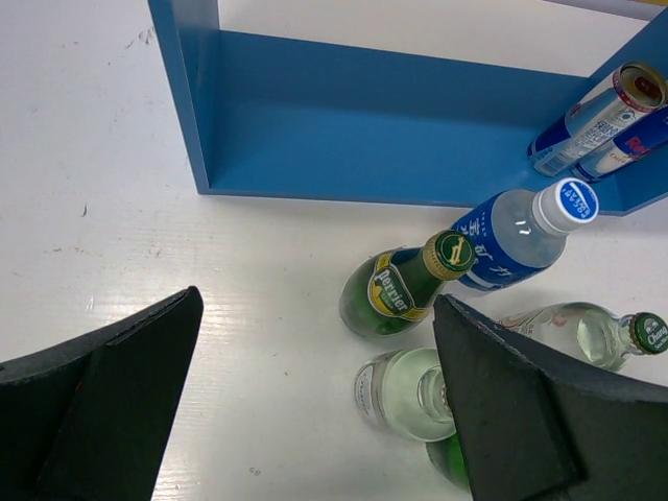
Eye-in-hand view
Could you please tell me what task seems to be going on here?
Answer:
Placing drinks on a shelf
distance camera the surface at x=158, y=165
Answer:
The camera is 407 millimeters from the surface at x=158, y=165.
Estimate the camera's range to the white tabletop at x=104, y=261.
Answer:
371 millimeters from the camera.
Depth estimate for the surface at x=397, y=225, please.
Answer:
The depth is 440 millimeters.
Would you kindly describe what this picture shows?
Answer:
A gripper's two dark fingers reach over a white surface with several glass and plastic bottles, near a blue shelf-like box holding cans in its corner.
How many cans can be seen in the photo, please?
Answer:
Two cans
